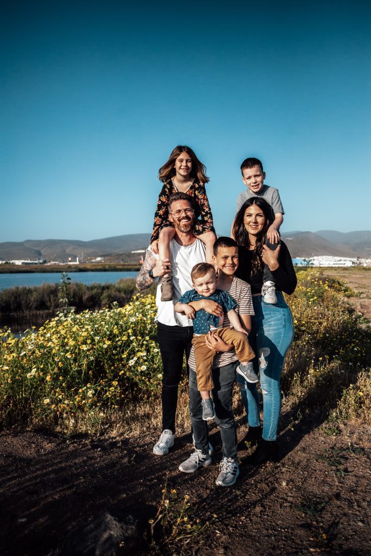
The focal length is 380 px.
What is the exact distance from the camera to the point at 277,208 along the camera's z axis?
159 inches

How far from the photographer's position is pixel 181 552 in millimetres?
2221

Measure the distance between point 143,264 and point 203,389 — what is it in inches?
53.8

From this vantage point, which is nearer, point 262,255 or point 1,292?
point 262,255

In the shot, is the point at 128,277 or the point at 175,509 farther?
the point at 128,277

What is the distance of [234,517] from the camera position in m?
2.57

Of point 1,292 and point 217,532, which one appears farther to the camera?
point 1,292

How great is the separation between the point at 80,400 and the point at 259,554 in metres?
2.66

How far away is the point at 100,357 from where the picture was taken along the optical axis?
4891 mm

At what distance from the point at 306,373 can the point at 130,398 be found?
259cm

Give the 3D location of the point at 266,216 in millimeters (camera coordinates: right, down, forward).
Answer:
(687, -524, 3229)

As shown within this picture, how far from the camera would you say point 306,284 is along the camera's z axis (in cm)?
1452

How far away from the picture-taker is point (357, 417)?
427 cm

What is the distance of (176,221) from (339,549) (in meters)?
2.53

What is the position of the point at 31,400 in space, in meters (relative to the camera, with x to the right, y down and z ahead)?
(-1.78, 1.42, 4.39)

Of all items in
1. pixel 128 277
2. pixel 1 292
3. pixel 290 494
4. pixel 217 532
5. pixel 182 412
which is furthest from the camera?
pixel 128 277

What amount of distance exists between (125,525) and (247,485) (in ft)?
3.72

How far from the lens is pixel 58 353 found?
4.50 m

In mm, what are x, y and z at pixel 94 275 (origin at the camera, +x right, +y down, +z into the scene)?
(-11678, -385, 48938)

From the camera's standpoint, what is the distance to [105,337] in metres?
5.11

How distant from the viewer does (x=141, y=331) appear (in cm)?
551

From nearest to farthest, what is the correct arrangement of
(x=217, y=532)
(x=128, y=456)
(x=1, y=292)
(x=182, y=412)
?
(x=217, y=532) → (x=128, y=456) → (x=182, y=412) → (x=1, y=292)

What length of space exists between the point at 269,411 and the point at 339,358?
3654 millimetres
